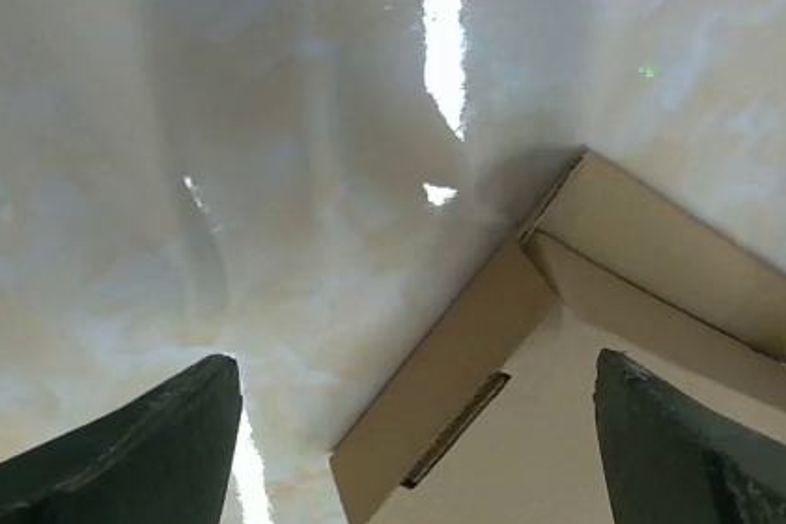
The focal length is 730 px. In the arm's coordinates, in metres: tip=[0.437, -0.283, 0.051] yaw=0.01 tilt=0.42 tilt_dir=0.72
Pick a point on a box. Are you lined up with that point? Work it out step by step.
Box: pixel (471, 454)
Where the gripper would land: (373, 289)
Gap right in the image ~ 0.016 m
Gap up in the image ~ -0.035 m
Image right, in the arm's axes = (cos(yaw), sin(yaw)) = (cos(0.01), sin(0.01)) = (1.000, 0.010)
Image up, in the arm's axes = (-sin(yaw), cos(yaw)) = (-0.010, 1.000)
Move = gap right * image right + gap up * image up = 0.016 * (1.000, 0.010) + (-0.035) * (-0.010, 1.000) = (0.016, -0.035) m
Target = tip + move = (0.437, -0.283) + (0.016, -0.035) = (0.453, -0.318) m
Length of the move = sqrt(0.016**2 + (-0.035)**2) = 0.038 m
Lined up (within 0.02 m)? 0.038 >= 0.02, so no
